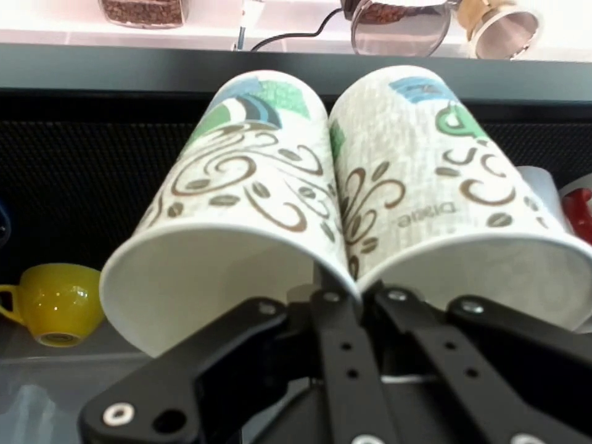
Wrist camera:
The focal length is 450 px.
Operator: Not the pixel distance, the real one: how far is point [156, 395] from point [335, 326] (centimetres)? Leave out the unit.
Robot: 4.3
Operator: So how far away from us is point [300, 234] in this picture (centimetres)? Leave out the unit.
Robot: 13.2
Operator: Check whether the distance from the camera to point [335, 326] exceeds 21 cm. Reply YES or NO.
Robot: NO
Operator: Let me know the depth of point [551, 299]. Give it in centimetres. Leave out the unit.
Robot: 16.3
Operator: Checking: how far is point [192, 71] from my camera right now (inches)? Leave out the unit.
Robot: 11.4
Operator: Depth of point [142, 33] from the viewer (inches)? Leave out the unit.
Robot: 31.9
